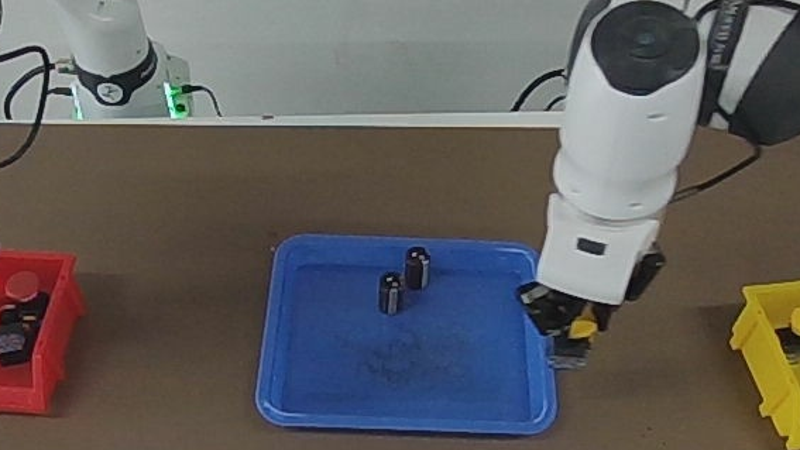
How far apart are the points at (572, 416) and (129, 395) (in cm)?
50.4
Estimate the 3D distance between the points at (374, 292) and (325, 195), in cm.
18.0
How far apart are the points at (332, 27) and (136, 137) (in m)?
0.760
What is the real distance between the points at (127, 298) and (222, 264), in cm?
12.3
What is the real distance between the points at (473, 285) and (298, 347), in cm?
23.2
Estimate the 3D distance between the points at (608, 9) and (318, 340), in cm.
57.1
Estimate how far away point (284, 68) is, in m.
1.943
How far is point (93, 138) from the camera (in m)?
1.219
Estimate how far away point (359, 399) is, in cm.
98.8
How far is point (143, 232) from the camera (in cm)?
112.2
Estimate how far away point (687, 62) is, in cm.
53.9
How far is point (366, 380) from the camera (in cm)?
100.1
